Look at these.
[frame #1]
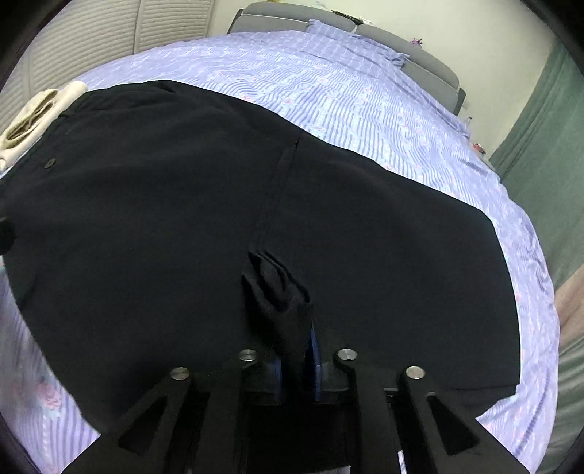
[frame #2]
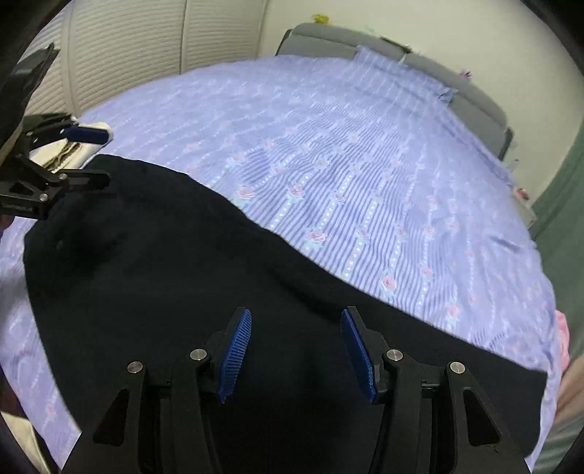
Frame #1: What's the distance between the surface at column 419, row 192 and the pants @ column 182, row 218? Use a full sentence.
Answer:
In the real scene, the surface at column 419, row 192 and the pants @ column 182, row 218 are separated by 20.6 centimeters, point to point.
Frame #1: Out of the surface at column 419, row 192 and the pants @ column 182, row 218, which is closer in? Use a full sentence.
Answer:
Looking at the surface at column 419, row 192 and the pants @ column 182, row 218, what sits nearer the lens is the pants @ column 182, row 218.
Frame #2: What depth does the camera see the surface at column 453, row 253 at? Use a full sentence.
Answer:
The estimated depth of the surface at column 453, row 253 from the camera is 29.7 centimeters.
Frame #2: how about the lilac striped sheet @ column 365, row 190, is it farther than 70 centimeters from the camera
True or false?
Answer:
False
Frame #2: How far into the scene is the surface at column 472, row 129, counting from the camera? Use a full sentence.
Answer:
The depth at the surface at column 472, row 129 is 93.7 centimeters.
